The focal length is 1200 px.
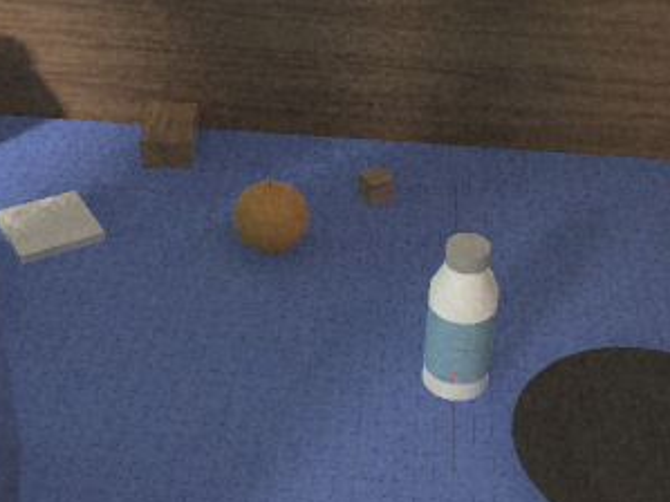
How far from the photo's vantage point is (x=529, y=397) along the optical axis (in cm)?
83.5

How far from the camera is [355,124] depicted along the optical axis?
1.140 metres

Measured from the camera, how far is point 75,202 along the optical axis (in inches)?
40.30

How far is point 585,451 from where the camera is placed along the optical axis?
808mm

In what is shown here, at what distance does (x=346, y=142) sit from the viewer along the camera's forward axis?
1.128 meters

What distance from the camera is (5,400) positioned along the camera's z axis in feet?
2.436

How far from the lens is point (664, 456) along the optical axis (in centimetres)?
80.6

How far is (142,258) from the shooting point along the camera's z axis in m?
0.976

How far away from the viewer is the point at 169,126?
3.564 feet
